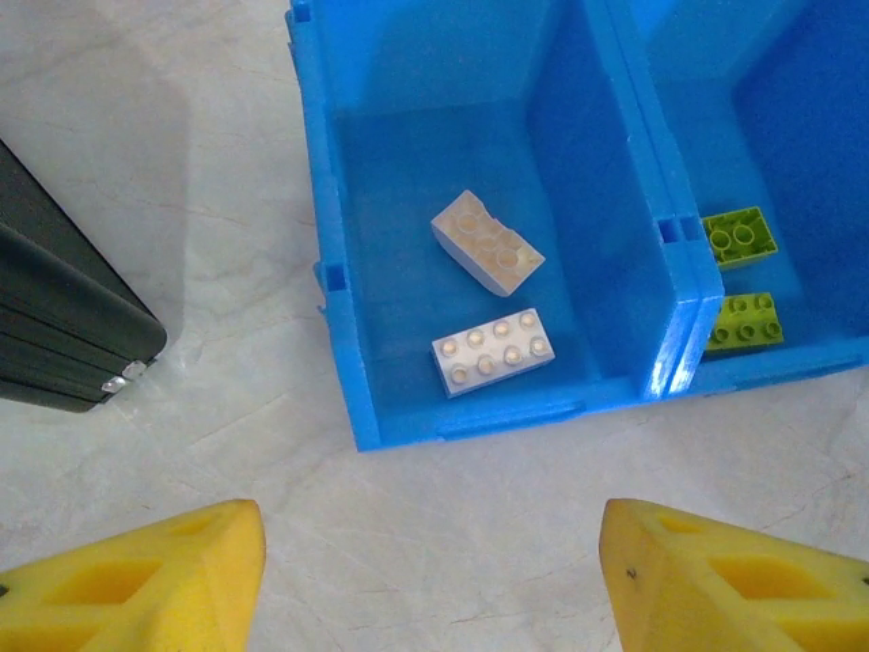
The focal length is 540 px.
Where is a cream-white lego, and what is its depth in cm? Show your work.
Location: (493, 251)
Endpoints: (445, 210), (524, 281)
Span in the image = √((524 − 445)² + (281 − 210)²) = 106 px
True span ≈ 6.3 cm
Depth = focal length × true span ÷ span in the image = 540 × 6.3 ÷ 106 = 32.1 cm
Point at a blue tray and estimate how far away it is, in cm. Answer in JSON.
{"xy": [518, 102], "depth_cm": 37.0}
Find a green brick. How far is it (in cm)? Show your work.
Location: (747, 325)
Endpoints: (740, 294), (745, 347)
Span in the image = √((745 − 740)² + (347 − 294)²) = 53 px
True span ≈ 3.2 cm
Depth = focal length × true span ÷ span in the image = 540 × 3.2 ÷ 53 = 32.6 cm
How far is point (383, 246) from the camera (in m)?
0.337
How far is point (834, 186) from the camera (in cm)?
31.7
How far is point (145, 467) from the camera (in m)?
0.297
